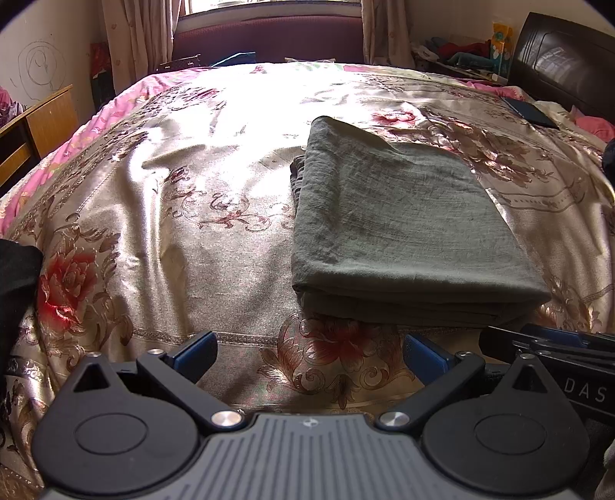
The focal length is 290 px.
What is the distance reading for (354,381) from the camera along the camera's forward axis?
170 mm

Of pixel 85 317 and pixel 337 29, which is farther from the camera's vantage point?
pixel 337 29

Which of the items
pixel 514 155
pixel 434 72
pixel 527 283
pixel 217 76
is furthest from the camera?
pixel 434 72

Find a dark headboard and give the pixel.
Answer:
[565,58]

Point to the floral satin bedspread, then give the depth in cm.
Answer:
[215,215], 24.8 cm

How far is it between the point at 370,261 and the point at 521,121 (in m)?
0.73

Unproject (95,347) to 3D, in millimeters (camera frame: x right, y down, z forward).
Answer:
(-161, 62, 168)

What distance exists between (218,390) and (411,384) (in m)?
0.12

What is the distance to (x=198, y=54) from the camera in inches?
56.17

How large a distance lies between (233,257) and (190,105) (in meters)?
0.52

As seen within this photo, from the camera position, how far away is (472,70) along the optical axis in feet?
3.97

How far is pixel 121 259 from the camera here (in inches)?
8.35

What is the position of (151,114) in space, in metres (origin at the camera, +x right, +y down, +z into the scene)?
(-0.358, -0.347, 0.517)

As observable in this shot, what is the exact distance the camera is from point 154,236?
0.769ft

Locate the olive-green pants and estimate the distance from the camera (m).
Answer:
[400,227], 0.211 m

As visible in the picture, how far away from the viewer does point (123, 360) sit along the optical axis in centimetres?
16.6

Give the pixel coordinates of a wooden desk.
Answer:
[35,127]

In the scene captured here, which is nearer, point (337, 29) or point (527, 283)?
point (527, 283)

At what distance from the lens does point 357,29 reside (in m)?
1.50

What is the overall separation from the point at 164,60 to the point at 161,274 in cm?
212.2

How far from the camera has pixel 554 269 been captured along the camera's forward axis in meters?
0.21
